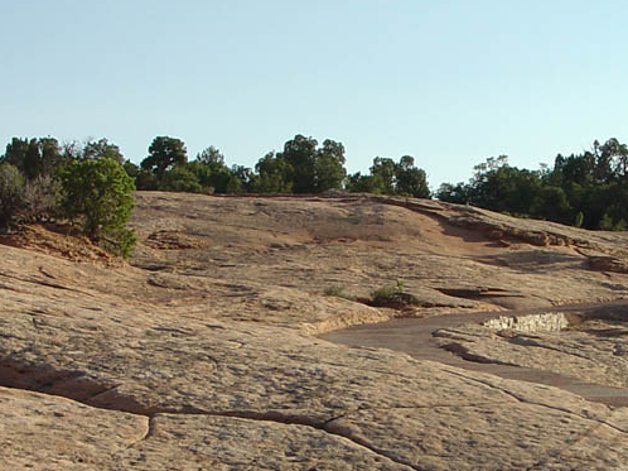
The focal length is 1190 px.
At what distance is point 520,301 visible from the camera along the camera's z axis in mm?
26162

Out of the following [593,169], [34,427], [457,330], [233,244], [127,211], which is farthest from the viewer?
[593,169]

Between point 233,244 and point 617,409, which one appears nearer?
point 617,409

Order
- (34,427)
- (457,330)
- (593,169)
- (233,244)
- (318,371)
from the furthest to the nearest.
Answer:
(593,169)
(233,244)
(457,330)
(318,371)
(34,427)

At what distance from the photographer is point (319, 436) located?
7918 millimetres

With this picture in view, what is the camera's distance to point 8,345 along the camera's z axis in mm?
9281

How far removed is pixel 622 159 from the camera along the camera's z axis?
198ft

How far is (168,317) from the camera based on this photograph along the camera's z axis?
40.1 feet

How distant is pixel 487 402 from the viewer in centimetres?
914

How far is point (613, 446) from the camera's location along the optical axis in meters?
8.16

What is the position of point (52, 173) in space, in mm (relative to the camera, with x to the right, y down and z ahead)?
(-5812, -1350, 27761)

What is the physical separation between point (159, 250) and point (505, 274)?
28.0 feet

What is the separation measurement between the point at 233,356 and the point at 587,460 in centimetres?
318

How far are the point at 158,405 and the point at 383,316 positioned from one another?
13618mm

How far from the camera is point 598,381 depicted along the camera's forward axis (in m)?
13.5

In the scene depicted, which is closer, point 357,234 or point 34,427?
point 34,427

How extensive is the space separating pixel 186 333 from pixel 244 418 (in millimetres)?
2392

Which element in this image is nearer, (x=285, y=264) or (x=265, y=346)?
(x=265, y=346)

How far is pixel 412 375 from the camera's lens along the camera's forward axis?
980cm

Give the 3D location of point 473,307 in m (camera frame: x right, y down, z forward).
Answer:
(3.35, 1.51, 24.86)

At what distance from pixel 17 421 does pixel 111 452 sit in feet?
2.30

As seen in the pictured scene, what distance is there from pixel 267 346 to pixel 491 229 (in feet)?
90.6

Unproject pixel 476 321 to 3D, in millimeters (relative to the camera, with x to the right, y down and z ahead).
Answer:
(2870, 1518, 20974)
